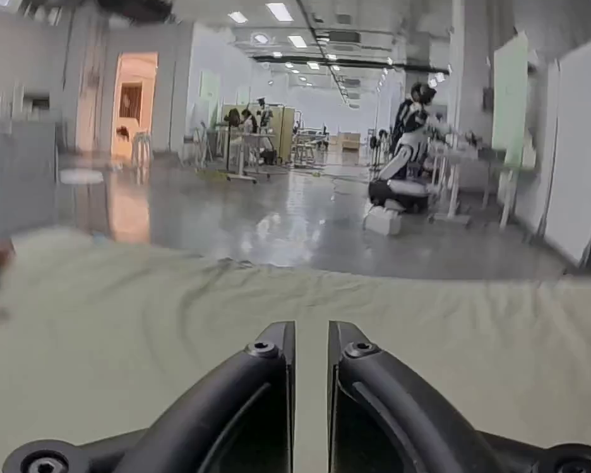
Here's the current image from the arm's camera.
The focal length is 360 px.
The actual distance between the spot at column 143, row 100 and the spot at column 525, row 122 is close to 674.4 cm.
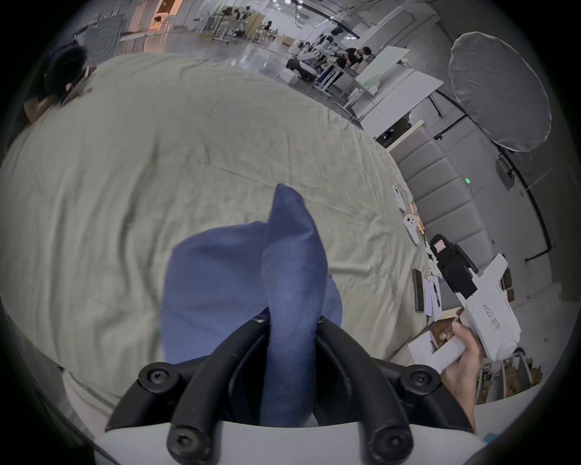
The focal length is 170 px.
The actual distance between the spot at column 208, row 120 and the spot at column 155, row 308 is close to 38.2 cm.
